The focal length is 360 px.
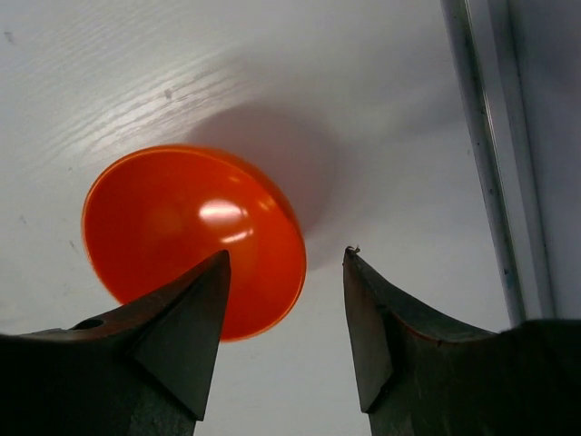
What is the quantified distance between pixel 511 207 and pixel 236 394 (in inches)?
10.20

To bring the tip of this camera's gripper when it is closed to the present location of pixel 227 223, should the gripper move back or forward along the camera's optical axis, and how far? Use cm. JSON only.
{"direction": "forward", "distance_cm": 5.4}

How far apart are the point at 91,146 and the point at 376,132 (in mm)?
168

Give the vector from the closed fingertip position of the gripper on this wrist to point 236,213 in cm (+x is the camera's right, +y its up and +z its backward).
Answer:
(-2.9, 2.0, -5.1)

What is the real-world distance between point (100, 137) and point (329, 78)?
13.8 centimetres

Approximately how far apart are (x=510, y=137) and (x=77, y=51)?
0.782ft

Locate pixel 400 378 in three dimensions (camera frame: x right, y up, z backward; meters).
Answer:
(0.019, -0.029, -0.064)

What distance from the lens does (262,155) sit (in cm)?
20.5

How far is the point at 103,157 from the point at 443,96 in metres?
0.197

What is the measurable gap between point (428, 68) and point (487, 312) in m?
0.164

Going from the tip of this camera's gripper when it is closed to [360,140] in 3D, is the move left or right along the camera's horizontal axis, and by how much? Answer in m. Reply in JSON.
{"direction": "right", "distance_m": 0.040}

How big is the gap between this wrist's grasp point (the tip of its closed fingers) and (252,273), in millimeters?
59

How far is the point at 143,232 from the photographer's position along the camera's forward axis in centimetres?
19.3

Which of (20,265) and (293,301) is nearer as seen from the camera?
(293,301)

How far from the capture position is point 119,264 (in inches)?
7.41

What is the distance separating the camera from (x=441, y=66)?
0.174m

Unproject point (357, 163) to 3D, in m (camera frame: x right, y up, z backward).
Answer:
(0.033, 0.029, -0.201)

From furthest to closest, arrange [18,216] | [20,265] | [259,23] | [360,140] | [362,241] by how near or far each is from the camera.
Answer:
[20,265]
[18,216]
[362,241]
[360,140]
[259,23]

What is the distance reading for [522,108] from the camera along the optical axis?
0.184 metres

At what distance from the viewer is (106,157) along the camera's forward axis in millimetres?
216

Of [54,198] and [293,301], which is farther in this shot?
[54,198]

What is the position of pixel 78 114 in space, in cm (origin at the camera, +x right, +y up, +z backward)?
(-12.7, 5.9, -20.5)

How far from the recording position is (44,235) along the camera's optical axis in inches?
9.79

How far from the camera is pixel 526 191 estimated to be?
206 mm

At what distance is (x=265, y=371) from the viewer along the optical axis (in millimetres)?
288

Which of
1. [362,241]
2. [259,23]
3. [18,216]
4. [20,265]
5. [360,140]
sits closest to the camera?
[259,23]

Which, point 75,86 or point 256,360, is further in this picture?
point 256,360
